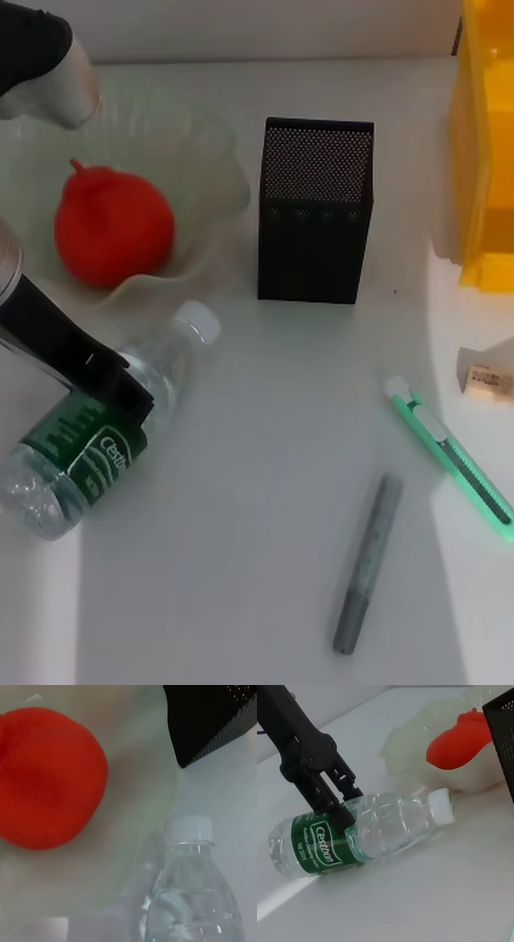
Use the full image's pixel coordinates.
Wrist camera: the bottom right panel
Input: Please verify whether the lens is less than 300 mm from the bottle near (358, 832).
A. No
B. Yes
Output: A. No
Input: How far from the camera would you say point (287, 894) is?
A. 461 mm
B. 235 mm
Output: A. 461 mm
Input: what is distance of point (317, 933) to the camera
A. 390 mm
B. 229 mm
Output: A. 390 mm
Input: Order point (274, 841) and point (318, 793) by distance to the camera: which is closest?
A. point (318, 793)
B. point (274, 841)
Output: A. point (318, 793)
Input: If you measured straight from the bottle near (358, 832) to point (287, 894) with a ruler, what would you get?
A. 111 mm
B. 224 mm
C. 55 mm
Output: A. 111 mm
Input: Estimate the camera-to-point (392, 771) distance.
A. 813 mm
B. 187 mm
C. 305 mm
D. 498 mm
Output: D. 498 mm
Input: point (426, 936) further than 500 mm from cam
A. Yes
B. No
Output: B. No
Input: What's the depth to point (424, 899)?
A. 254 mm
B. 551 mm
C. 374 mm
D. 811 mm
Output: C. 374 mm
